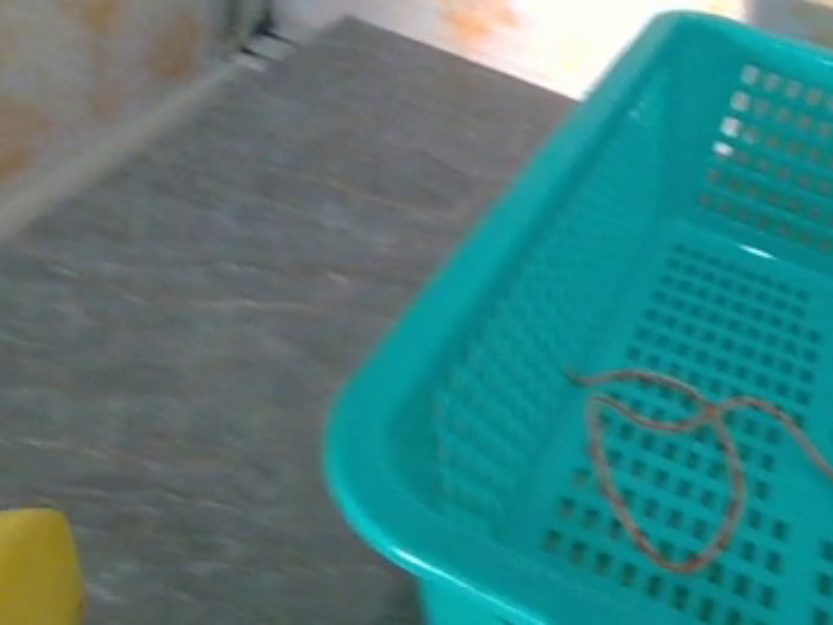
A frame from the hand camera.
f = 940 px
Laterally, the teal basket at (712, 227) lies away from the gripper tips by 3.5 inches right.
Moving straight along its axis, the tool tip reaches the level of the teal basket after 14.2 inches.
